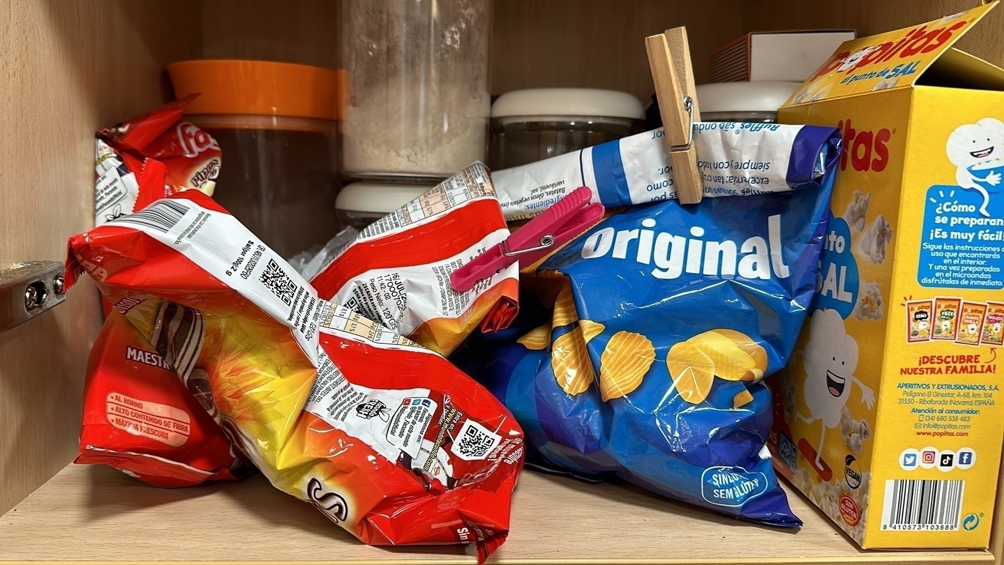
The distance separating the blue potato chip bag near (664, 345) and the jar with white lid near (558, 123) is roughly 13 cm.
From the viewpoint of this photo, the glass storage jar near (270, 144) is 51 cm away.
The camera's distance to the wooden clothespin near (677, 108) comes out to 40 cm.
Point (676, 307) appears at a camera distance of 40 cm.
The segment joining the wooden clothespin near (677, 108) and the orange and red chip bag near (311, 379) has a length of 19 cm.
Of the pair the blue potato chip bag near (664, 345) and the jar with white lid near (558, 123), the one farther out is the jar with white lid.
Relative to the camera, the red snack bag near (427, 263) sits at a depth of 41 cm.
